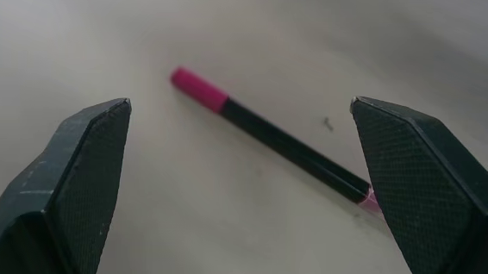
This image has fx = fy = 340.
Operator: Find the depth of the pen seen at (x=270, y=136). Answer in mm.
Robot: About 166 millimeters
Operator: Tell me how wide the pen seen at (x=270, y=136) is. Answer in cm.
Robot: About 1.1 centimeters
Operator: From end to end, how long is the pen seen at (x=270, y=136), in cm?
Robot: About 11.2 centimeters
